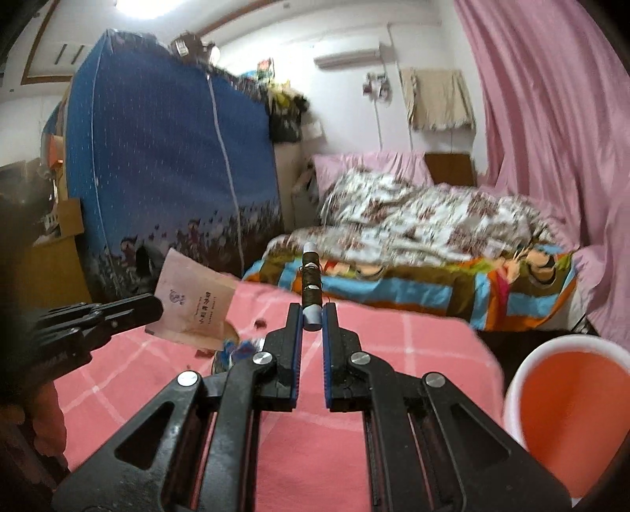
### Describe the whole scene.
A gripper reaches over a surface covered with a pink checked cloth, holding a dark cylinder with pale ends between its jaws, while a second gripper at the left holds a pale packet. Behind them is a bedroom with a bed covered in patterned bedding and a tall blue cover printed with small figures. An open bucket or bin with a white rim and an orange-red inside stands at the right.

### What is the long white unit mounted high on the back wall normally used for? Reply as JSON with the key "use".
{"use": "cooling the air in a room"}

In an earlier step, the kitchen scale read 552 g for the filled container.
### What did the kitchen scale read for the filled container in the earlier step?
552 g

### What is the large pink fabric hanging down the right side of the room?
A curtain

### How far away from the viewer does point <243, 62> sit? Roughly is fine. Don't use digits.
Nine feet.

